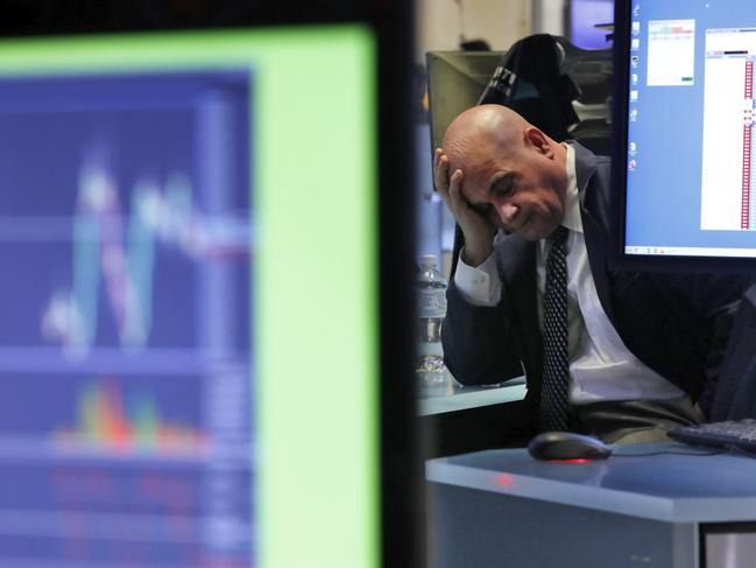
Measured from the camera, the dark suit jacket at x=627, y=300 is 9 feet away.
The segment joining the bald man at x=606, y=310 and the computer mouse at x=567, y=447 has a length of 2 feet.
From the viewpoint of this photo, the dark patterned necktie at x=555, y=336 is 9 feet away.
